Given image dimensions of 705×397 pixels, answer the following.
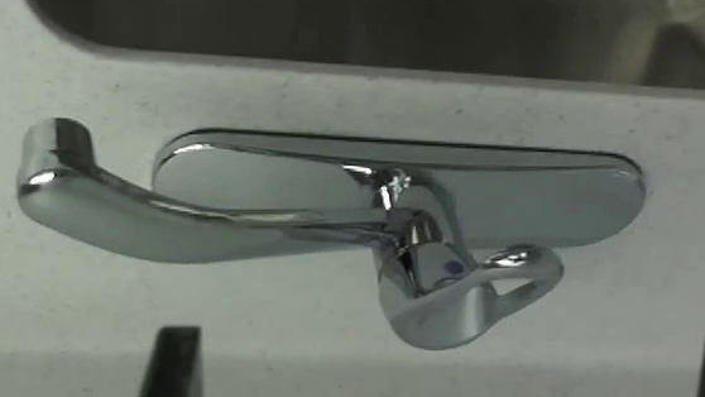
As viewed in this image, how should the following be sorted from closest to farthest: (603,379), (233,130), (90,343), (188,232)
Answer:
(188,232), (233,130), (90,343), (603,379)

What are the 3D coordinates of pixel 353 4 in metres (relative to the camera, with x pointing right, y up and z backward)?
(-0.001, 0.109, -0.528)

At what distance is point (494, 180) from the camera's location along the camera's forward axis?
47.7cm

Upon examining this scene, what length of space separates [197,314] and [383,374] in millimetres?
132

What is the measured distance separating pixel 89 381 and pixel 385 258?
0.657ft

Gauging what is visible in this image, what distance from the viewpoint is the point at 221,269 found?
51.1 centimetres

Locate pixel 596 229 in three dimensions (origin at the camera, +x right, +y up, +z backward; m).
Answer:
(0.132, -0.017, -0.520)

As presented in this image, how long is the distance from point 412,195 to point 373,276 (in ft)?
0.253

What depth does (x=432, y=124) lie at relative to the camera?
462mm

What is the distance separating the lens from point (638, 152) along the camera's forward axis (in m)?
0.494

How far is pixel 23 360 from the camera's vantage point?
1.736 ft

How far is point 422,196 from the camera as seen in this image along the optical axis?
468 millimetres

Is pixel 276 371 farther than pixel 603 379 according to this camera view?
No

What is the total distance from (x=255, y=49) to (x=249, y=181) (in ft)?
0.211

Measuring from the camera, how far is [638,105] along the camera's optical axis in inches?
18.59

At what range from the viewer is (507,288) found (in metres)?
0.392

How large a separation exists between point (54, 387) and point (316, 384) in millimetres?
161

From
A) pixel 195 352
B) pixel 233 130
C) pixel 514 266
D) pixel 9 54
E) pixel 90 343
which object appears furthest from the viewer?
pixel 90 343

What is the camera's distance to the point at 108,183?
0.901ft

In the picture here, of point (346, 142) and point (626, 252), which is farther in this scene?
point (626, 252)

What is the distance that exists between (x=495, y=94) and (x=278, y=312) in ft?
0.606

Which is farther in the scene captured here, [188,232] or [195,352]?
[188,232]

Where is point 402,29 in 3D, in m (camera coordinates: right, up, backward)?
(0.026, 0.091, -0.508)
